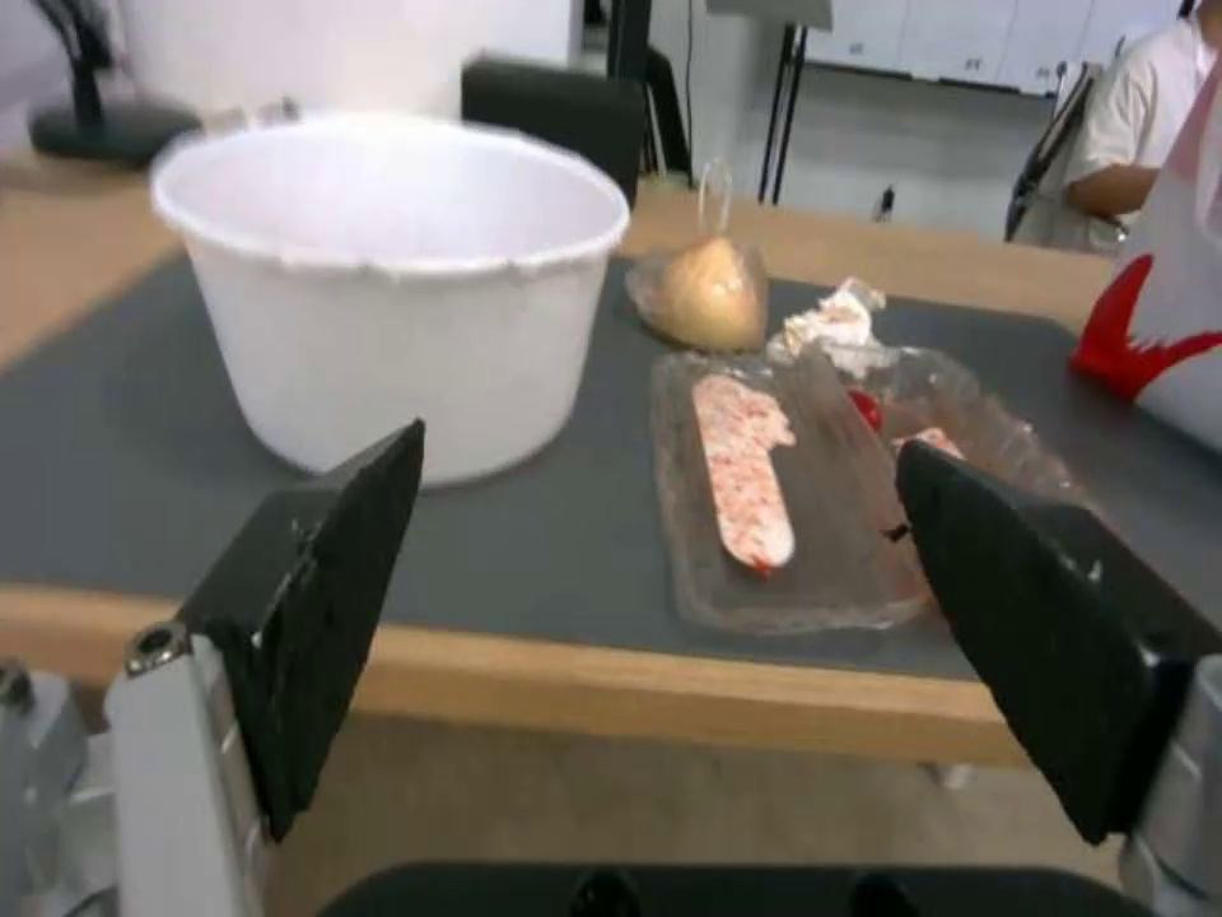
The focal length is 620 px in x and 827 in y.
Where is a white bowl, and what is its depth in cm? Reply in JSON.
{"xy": [401, 269], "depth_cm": 22.8}
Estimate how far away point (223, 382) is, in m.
0.344
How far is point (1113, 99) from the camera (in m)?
1.771
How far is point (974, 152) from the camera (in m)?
2.962
